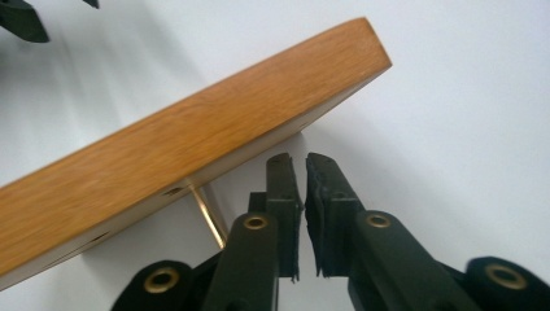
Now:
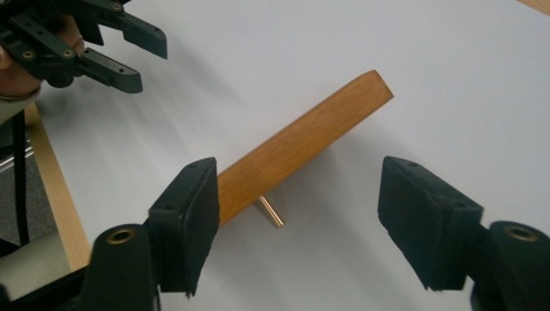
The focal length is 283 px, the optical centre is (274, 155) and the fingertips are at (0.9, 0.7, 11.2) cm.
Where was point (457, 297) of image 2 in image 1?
out of view
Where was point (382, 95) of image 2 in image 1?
[372, 58]
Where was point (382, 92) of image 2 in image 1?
[372, 54]
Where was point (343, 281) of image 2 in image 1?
out of view
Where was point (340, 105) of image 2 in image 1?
[298, 64]
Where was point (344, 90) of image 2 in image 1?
[309, 41]
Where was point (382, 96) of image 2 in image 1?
[372, 60]
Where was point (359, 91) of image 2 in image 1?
[335, 46]
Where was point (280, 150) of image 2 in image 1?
[177, 126]
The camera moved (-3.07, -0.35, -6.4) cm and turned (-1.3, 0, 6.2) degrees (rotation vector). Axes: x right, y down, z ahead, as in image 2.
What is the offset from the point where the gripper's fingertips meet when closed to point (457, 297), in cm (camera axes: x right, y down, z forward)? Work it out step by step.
Same point in image 1: out of view, so can't triangulate
Depth ≈ 20.1 cm
Right of the camera ≈ 13.1 cm
Down from the camera ≈ 10.2 cm
From the fingertips = (right, down, depth) - fingertips = (13.1, 10.2, 20.1) - (0.9, 0.7, 11.2) = (12.2, 9.5, 8.9) cm
Between the fingers? no
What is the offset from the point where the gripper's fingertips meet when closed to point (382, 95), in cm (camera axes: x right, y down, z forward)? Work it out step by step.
Same point in image 1: (372, 58)
Lens distortion: small
Corrected for the turn = (372, 58) rotated by (1.3, 0, -6.2) degrees = (361, 41)
Disparity in y = 41 - 95 = -54 px
Pixels from centre = 41 - 155 = -114 px
Depth = (focal length × move down - pixels from centre × move ahead) / disparity = (283 × (-0.35) - (-114) × (-6.4)) / (-54) = (-99.05 - 729.6) / (-54) = -828.65 / (-54) = 15.3 cm
Right of the camera = (x - centre x) × depth / focal length = (382 - 274) × 15.3 / 283 = 5.8 cm
Down from the camera = (y - centre y) × depth / focal length = (95 - 155) × 15.3 / 283 = -3.2 cm
From the fingertips = (right, down, depth) - fingertips = (5.8, -3.2, 15.3) - (0.9, 0.7, 11.2) = (4.9, -3.9, 4.1) cm
Between the fingers? no
